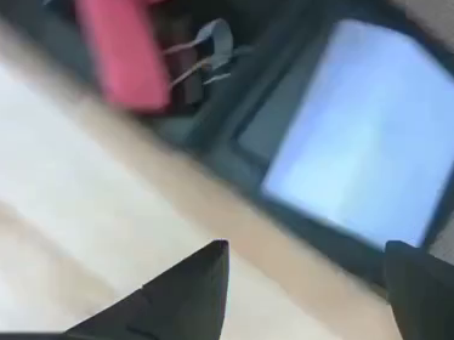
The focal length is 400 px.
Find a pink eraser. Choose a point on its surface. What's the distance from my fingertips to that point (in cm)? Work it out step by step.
Where the fingertips would meet: pixel (308, 253), depth ≈ 10.9 cm
Pink eraser: pixel (114, 20), depth ≈ 14.5 cm
Forward = object depth - fingertip depth = 14.5 - 10.9 = 3.6 cm
Right of the fingertips ≈ -6.8 cm
Down from the fingertips ≈ -8.0 cm
Straight-line distance = sqrt(forward^2 + right^2 + down^2) = sqrt(3.6^2 + (-6.8)^2 + (-8.0)^2) = 11.1 cm
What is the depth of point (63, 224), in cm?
16.2
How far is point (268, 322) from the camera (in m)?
0.17
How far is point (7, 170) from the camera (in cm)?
15.9
